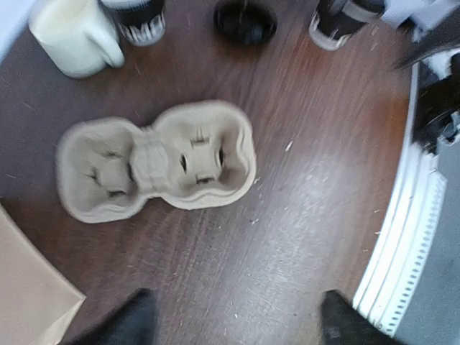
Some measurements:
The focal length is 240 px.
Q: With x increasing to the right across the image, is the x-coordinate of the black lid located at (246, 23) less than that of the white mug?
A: No
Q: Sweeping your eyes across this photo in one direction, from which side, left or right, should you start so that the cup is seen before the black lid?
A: Left
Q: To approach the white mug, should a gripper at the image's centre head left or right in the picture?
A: Left
